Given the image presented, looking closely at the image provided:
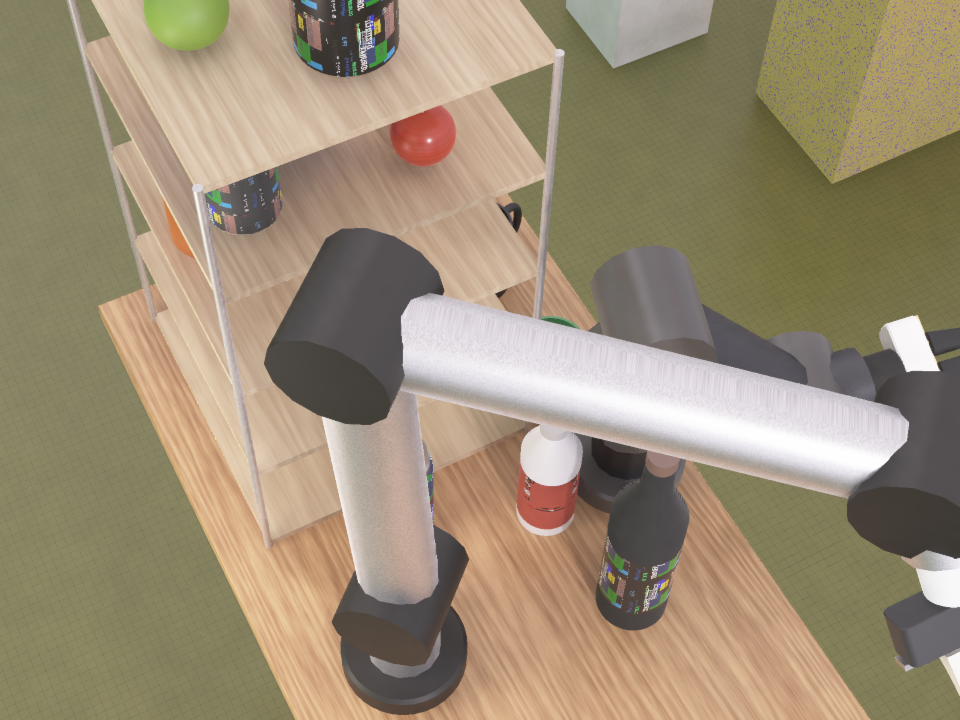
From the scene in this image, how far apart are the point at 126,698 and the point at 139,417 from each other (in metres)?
0.527

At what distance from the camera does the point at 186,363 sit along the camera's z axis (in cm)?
182.7

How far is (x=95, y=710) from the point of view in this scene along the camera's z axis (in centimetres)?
251.3

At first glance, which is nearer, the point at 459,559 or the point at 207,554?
the point at 459,559

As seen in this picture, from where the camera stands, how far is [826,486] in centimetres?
117.0

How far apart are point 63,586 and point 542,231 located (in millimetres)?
1453

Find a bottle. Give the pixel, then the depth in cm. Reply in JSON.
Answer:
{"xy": [642, 546], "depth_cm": 150.7}

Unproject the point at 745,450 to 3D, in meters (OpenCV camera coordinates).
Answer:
(0.193, 0.066, 1.153)

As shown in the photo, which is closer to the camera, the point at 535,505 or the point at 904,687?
the point at 535,505

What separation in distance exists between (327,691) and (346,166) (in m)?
0.550

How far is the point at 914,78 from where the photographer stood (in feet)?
9.788

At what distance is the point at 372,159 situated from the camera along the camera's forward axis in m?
1.426

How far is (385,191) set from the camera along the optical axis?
1405 mm

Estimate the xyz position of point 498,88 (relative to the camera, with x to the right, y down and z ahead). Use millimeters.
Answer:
(38, -561, 3276)

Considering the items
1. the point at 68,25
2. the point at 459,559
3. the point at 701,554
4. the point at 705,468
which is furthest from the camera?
the point at 68,25

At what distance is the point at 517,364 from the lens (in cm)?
113.3

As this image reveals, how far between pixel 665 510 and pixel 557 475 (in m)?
0.162

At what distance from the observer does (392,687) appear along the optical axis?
5.200ft
